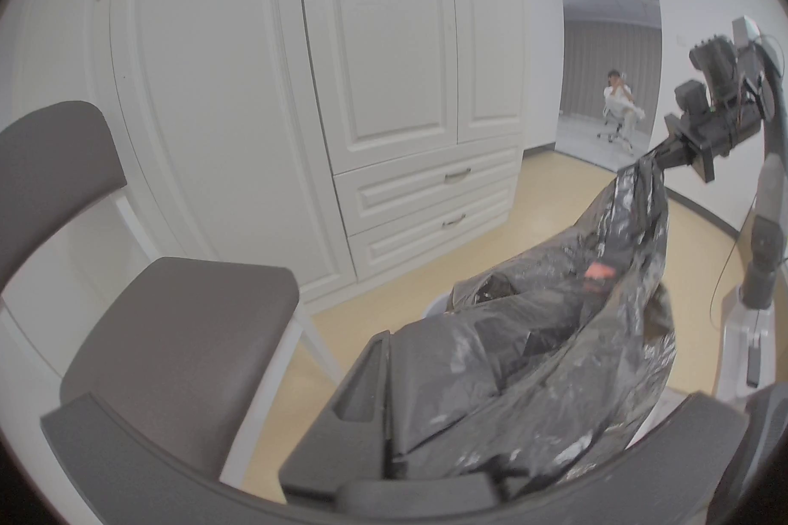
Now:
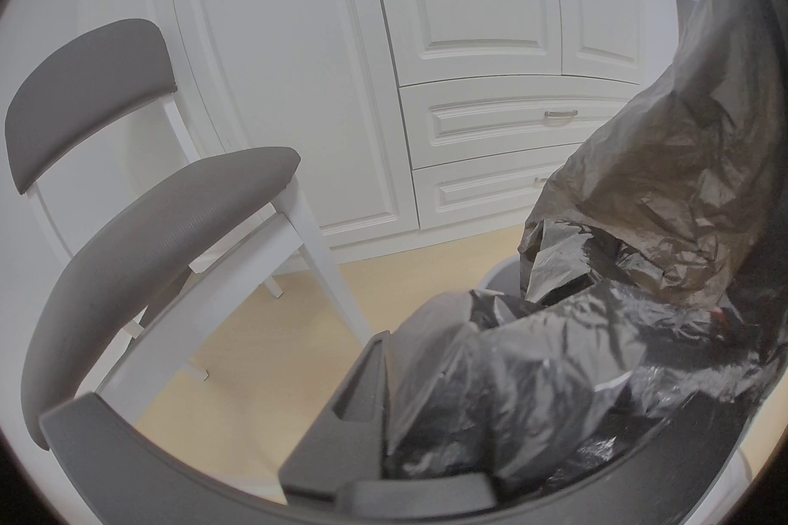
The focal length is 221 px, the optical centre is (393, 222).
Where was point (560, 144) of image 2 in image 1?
[459, 194]
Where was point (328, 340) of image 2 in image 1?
[305, 392]
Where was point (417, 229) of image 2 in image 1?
[355, 281]
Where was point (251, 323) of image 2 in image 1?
hidden
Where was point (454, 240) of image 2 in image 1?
[386, 282]
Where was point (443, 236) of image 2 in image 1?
[376, 281]
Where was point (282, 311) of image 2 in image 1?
hidden
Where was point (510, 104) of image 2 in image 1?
[418, 175]
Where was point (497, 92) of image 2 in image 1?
[409, 168]
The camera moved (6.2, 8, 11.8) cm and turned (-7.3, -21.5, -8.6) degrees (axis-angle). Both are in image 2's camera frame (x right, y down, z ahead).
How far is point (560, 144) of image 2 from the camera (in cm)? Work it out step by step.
In image 1: (459, 194)
Lens distortion: too large to triangulate
Depth by eye: about 49.2 cm
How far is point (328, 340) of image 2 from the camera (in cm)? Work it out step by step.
In image 1: (305, 392)
Lens distortion: too large to triangulate
Depth by eye: about 47.9 cm
